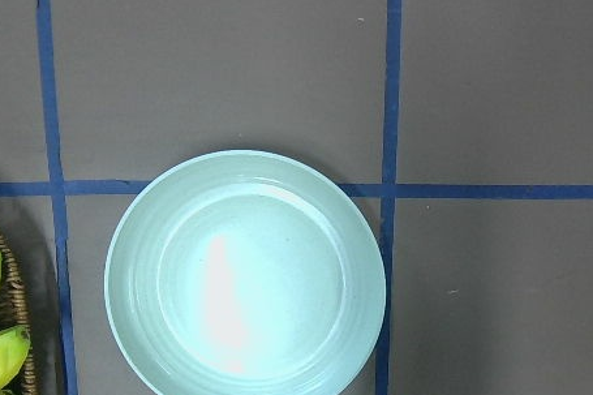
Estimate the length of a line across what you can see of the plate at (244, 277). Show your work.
Real size ≈ 19.6 cm
Edge pixels: (104, 288), (385, 288)
Size in the image = 385 − 104 = 281 px
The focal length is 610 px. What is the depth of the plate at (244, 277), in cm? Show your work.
Distance = focal length × real size ÷ size in the image = 610 × 19.6 ÷ 281 = 42.5 cm
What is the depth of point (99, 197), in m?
0.437
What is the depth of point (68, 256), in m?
0.446
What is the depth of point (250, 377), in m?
0.455
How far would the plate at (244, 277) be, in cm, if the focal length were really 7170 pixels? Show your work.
Distance = focal length × real size ÷ size in the image = 7170 × 19.6 ÷ 281 = 500.1 cm
